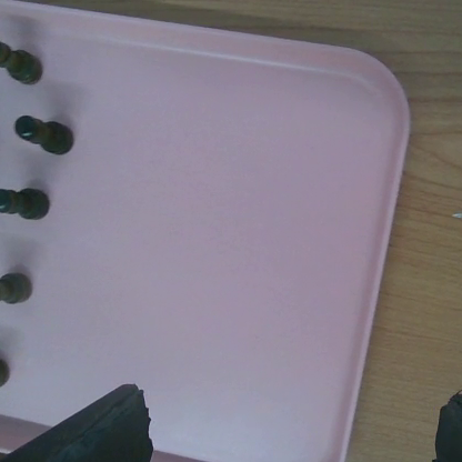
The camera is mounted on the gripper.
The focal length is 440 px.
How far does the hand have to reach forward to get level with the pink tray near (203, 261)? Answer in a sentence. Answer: The axial distance from the jaws to the pink tray near (203, 261) is 123 millimetres.
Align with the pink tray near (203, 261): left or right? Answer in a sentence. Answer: For alignment with the pink tray near (203, 261), the direction of travel is left.
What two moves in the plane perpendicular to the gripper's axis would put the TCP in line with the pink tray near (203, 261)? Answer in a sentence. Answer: Aligning the claw with the pink tray near (203, 261) in the end effector's frame takes 47 millimetres left and 22 millimetres down.
